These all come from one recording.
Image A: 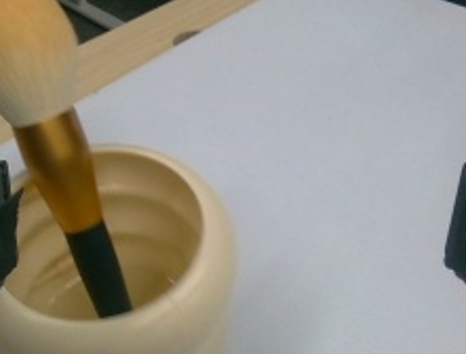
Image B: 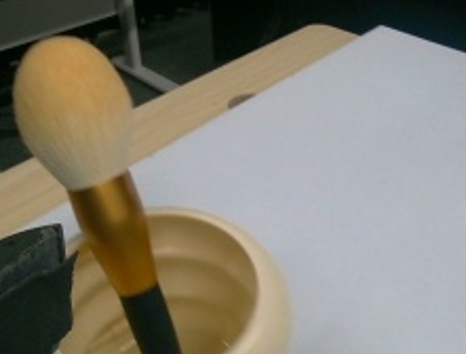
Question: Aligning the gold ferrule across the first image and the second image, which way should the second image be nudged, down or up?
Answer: Up.

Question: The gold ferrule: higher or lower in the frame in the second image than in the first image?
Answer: Lower.

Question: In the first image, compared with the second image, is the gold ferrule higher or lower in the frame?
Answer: Higher.

